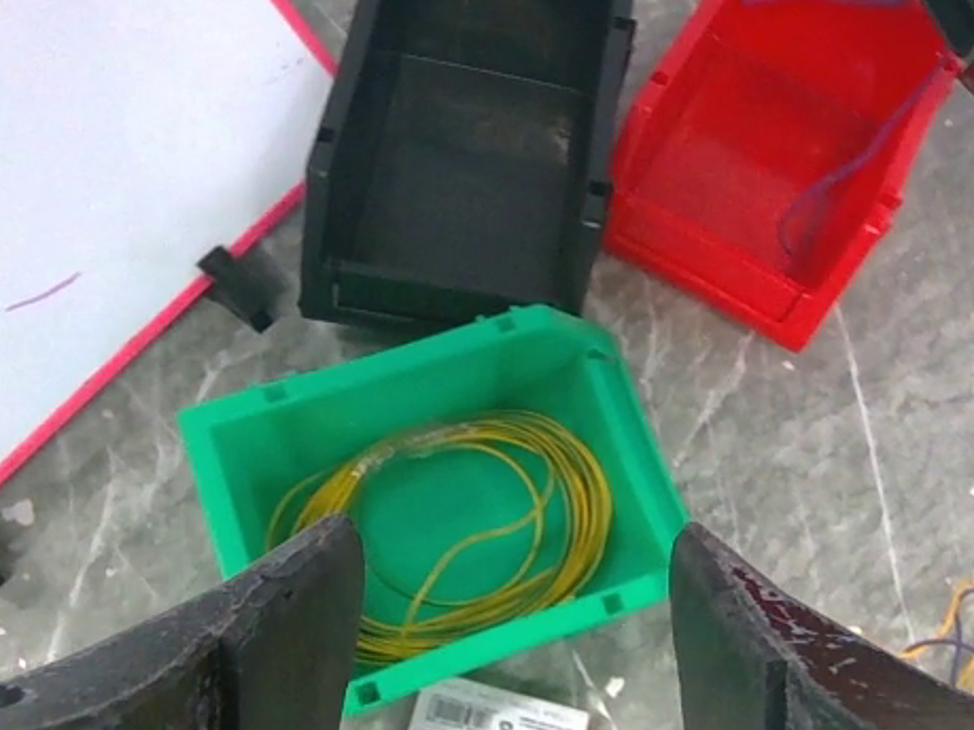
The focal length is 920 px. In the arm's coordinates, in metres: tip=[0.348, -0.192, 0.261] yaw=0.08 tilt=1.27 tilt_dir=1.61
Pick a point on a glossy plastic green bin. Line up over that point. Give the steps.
Glossy plastic green bin: at (270, 433)
Where the gripper would land: (464, 670)
Error right in the picture ≈ -0.076 m
Error up in the picture ≈ 0.086 m
Picture right, in the arm's axes = (cos(yaw), sin(yaw)) = (cos(0.08), sin(0.08)) = (0.997, 0.080)
Picture up, in the arm's axes = (-sin(yaw), cos(yaw)) = (-0.080, 0.997)
Move = error right · picture right + error up · picture up = -0.076 · (0.997, 0.080) + 0.086 · (-0.080, 0.997) = (-0.083, 0.080) m
Target = tip + move = (0.348, -0.192) + (-0.083, 0.080) = (0.265, -0.112) m
Distance to move = √((-0.083)² + 0.080²) = 0.115 m
Already lined up (within 0.02 m)? 0.115 ≥ 0.02, so no
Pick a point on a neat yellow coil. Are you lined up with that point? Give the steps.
Neat yellow coil: at (567, 489)
Where the gripper would land: (464, 670)
Error right in the picture ≈ 0.043 m
Error up in the picture ≈ 0.086 m
Picture right, in the arm's axes = (cos(yaw), sin(yaw)) = (cos(0.08), sin(0.08)) = (0.997, 0.080)
Picture up, in the arm's axes = (-sin(yaw), cos(yaw)) = (-0.080, 0.997)
Move = error right · picture right + error up · picture up = 0.043 · (0.997, 0.080) + 0.086 · (-0.080, 0.997) = (0.036, 0.089) m
Target = tip + move = (0.348, -0.192) + (0.036, 0.089) = (0.384, -0.103) m
Distance to move = √(0.036² + 0.089²) = 0.096 m
Lined up (within 0.02 m)? 0.096 ≥ 0.02, so no
